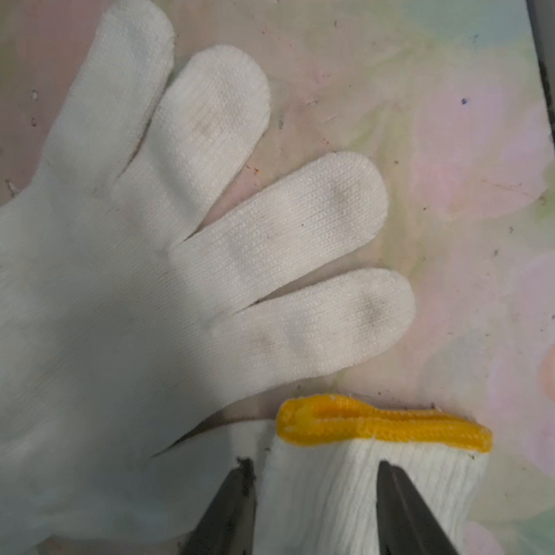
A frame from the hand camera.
In the plane normal to the approach direction, the tool must move to align with the stained cream glove seen at 107,329 by 6.9 centimeters to the left and 1.2 centimeters up.
The distance from the camera to the stained cream glove seen at 107,329 is 12.6 centimeters.
